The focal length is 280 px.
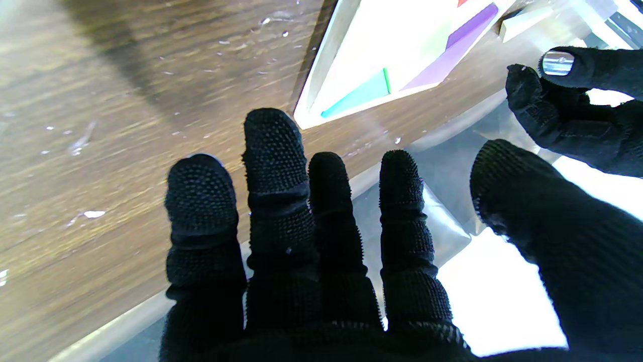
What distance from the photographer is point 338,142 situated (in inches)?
10.57

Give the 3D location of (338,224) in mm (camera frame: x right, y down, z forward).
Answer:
(4, 18, 108)

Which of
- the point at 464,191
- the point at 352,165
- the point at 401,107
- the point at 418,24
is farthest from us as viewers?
the point at 464,191

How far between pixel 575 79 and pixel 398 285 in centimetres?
16.2

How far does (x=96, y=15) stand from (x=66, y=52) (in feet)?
0.044

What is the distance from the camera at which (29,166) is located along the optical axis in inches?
3.73

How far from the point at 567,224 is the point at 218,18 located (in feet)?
0.368

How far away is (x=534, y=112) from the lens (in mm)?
185

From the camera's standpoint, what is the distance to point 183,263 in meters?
0.078

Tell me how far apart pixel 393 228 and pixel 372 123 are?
18.7cm

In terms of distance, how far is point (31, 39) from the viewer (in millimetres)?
66

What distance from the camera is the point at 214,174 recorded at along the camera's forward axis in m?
0.069

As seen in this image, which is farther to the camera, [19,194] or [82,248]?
[82,248]

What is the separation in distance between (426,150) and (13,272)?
0.571 metres

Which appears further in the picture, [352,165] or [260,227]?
[352,165]

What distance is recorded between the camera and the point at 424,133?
1.697 ft

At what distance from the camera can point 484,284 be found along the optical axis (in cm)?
52.7

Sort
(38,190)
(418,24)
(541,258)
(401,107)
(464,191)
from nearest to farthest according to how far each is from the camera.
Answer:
(541,258) → (38,190) → (418,24) → (401,107) → (464,191)

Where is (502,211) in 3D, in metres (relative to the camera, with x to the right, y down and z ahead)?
(0.044, 0.008, 0.070)

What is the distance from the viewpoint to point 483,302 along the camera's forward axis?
1.692 ft

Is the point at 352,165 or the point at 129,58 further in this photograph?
the point at 352,165

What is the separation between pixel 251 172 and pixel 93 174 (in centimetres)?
9.0

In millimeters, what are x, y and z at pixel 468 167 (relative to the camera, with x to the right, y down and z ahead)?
(292, -24, 571)
